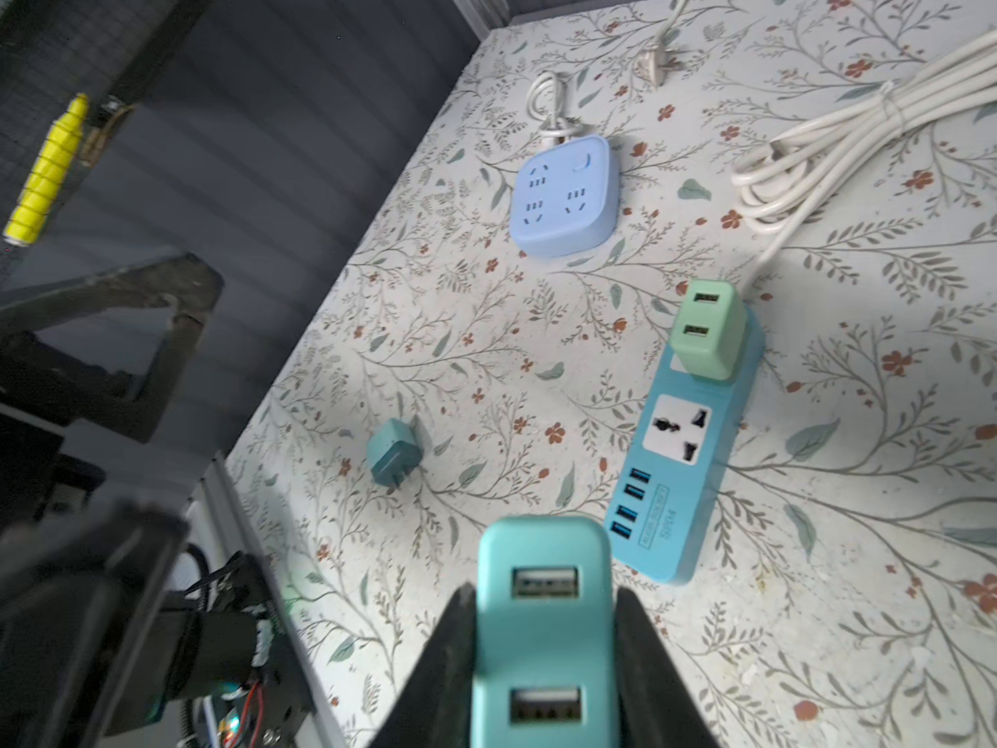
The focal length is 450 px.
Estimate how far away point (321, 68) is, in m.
0.590
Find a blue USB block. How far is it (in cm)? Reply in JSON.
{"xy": [546, 702], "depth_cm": 7.8}
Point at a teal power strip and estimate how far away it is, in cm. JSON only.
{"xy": [688, 424], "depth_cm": 26.3}
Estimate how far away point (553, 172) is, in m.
0.413
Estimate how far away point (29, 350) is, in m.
0.147
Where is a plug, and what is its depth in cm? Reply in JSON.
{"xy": [711, 323], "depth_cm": 22.9}
